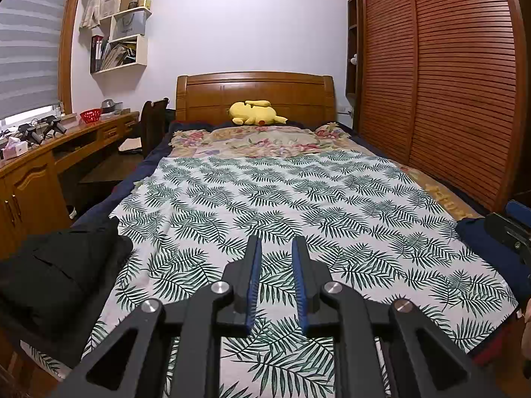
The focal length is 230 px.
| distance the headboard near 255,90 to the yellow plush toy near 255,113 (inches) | 11.6 |
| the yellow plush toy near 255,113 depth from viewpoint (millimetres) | 1793 |
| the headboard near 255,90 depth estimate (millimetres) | 1929 |
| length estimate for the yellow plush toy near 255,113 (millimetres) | 392 |
